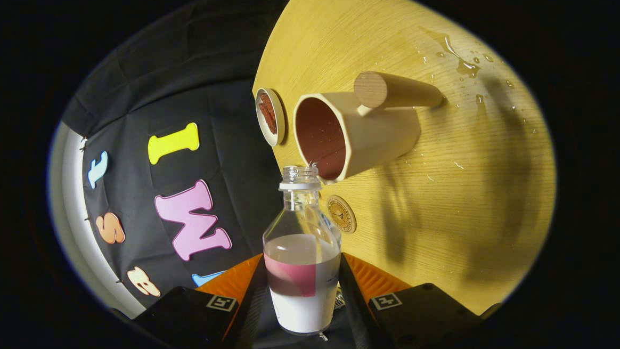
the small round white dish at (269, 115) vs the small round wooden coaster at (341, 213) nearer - the small round wooden coaster
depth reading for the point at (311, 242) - 10.5 centimeters
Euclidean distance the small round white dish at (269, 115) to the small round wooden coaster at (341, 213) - 42.8 centimeters
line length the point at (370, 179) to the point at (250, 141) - 62.4 centimeters
